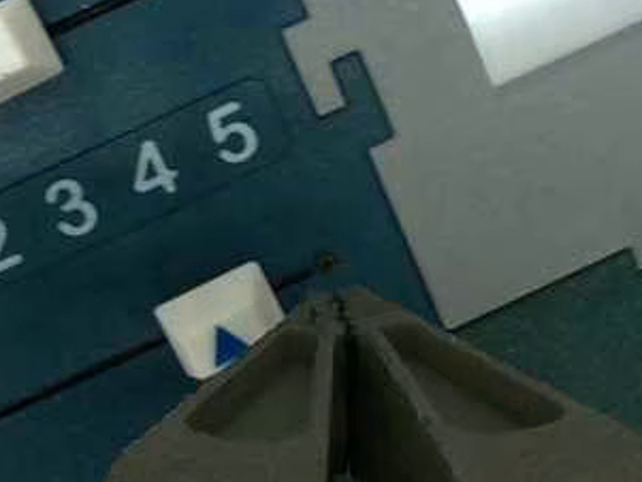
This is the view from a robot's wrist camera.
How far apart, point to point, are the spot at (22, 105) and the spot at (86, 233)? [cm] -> 2.4
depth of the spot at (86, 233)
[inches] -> 6.2
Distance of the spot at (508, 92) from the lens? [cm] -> 16.3
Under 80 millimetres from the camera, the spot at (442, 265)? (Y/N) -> N
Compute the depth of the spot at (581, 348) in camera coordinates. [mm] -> 176
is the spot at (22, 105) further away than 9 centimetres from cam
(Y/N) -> Y
